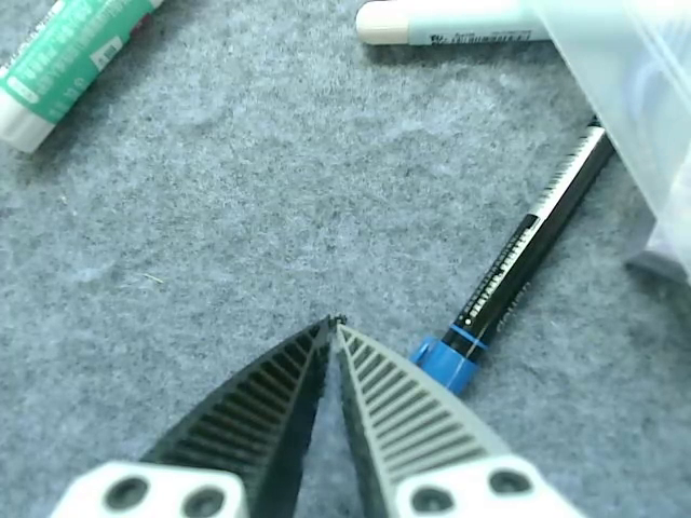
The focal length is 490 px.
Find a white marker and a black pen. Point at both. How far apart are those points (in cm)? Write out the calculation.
White marker: at (464, 23), depth: about 13.2 cm
Black pen: at (517, 270), depth: about 12.5 cm
Difference in the image plane: about 6.7 cm
Depth difference = 13.2 - 12.5 = 0.7 cm
Straight-line distance = sqrt(difference in the image plane^2 + depth difference^2) = sqrt(6.7^2 + 0.7^2) = 6.7 cm
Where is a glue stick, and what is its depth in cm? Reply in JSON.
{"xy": [65, 60], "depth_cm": 13.5}
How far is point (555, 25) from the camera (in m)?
0.125
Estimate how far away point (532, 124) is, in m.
0.136
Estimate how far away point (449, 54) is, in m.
0.141
